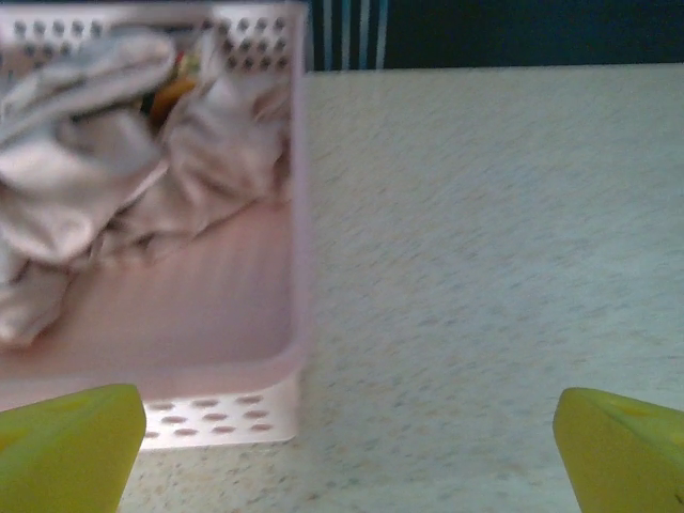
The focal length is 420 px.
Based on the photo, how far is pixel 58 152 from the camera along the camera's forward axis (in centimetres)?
19.4

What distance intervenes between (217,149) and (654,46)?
0.495 metres

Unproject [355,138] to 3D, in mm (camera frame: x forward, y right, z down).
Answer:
(354, 11, -100)

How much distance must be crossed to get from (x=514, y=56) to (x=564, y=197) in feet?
0.742

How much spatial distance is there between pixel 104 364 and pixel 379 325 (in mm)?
142

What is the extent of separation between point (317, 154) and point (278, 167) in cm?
8.0

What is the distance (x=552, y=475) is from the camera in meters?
0.175

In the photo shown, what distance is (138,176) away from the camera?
22.0 centimetres

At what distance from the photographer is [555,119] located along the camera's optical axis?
38.0 cm

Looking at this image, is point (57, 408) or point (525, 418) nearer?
point (57, 408)

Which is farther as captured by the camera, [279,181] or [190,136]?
[279,181]

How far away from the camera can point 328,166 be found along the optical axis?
0.326 meters

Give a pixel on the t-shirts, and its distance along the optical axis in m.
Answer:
(128, 175), 0.215 m

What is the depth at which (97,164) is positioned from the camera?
0.203m

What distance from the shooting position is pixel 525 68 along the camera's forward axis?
0.454 metres

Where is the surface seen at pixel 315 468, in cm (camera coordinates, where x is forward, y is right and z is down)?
(17.6, -1.1, 9.1)

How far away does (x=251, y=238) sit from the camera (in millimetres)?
269

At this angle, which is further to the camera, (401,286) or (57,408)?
(401,286)
